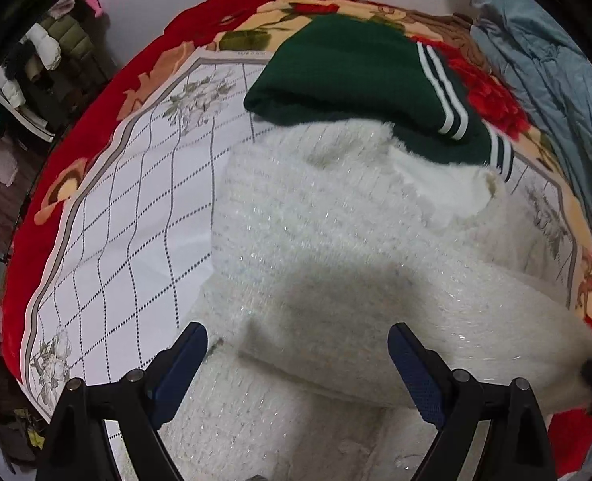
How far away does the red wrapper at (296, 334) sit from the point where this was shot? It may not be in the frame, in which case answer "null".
null
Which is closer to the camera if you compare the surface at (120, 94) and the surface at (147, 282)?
The surface at (147, 282) is closer to the camera.
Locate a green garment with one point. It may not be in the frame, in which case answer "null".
(345, 77)
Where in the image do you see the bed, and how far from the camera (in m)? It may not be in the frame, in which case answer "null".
(127, 208), 0.270 metres
